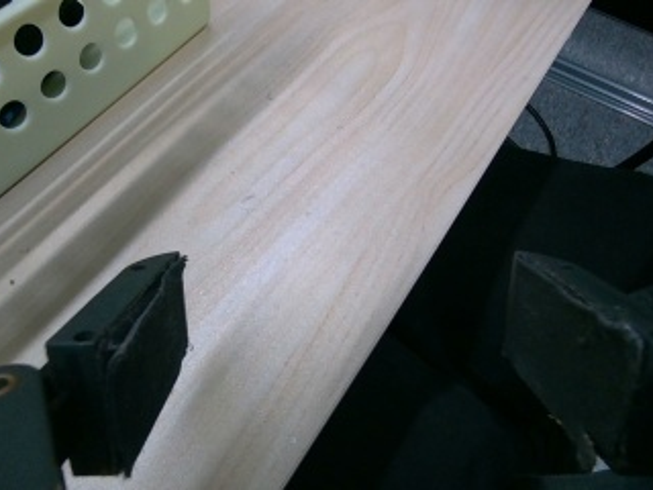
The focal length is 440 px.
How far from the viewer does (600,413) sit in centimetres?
6.9

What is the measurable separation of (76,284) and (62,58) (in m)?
0.066

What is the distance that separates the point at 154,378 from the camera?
0.074 meters

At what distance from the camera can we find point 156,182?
0.468ft

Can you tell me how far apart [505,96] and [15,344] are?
18.6 cm

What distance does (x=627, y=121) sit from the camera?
1.051 m

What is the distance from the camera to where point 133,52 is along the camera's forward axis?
149mm

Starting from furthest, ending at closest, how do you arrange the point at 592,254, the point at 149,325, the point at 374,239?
the point at 592,254, the point at 374,239, the point at 149,325

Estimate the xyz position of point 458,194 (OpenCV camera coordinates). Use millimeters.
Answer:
(44, -17, 152)

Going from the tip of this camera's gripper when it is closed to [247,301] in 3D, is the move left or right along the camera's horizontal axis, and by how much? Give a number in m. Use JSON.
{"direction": "left", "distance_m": 0.028}

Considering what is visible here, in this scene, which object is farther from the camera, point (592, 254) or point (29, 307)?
point (592, 254)

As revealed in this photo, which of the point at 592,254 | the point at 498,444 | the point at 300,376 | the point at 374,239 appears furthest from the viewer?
the point at 592,254

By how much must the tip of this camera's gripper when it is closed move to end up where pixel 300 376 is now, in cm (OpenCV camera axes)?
(-1.2, 2.8, 0.5)

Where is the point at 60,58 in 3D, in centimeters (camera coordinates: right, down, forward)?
(-7.8, -5.4, 12.6)

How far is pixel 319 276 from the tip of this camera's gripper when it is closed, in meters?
0.021

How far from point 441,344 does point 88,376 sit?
0.246 meters

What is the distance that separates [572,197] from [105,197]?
0.930 feet

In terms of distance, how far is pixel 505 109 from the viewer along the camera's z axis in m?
0.173

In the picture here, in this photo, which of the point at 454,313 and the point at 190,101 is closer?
the point at 190,101

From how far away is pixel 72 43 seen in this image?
0.127 meters

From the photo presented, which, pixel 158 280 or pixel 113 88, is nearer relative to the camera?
pixel 158 280

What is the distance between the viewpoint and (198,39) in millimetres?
175

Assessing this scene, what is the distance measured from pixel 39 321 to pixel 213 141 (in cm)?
7.7

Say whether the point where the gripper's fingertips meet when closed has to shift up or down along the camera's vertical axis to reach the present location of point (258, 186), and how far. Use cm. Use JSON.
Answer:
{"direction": "up", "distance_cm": 2.7}

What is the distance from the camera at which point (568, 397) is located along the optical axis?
0.252 feet

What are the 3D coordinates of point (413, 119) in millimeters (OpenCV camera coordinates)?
(32, -47, 166)

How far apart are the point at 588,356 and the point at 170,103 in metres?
0.149
